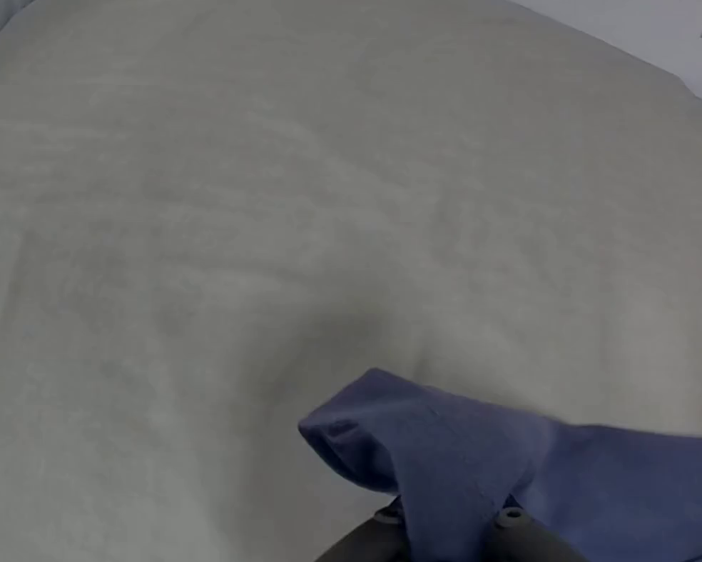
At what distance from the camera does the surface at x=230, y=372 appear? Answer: 0.243 metres
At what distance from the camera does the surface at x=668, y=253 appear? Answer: 0.350 metres
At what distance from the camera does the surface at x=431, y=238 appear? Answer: 0.313 metres
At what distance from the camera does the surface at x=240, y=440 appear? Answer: 0.222 metres
